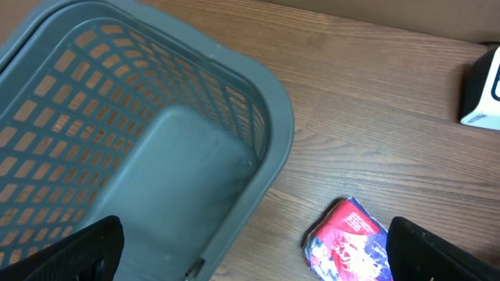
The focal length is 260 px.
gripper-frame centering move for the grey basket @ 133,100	Left: 19cm, then down: 5cm.
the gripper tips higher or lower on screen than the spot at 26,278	Higher.
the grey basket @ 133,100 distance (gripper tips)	39cm.
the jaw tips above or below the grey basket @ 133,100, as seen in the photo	Below.
